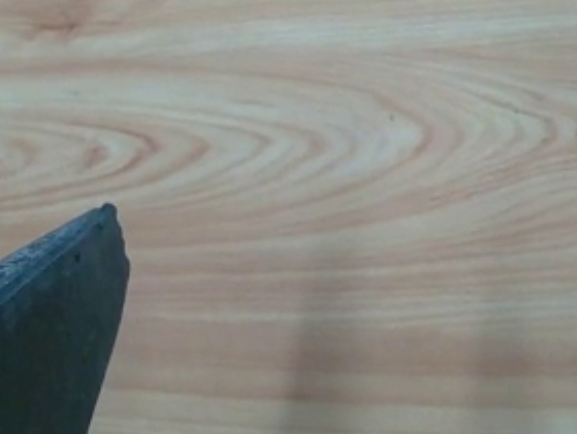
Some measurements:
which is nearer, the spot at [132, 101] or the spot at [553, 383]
The spot at [553, 383]
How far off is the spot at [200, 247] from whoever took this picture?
25.7 cm
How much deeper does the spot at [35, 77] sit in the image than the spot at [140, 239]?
4.3 cm
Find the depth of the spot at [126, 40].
30.4 cm
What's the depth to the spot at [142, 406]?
24.1 cm
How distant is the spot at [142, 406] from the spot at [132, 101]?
10.0 cm
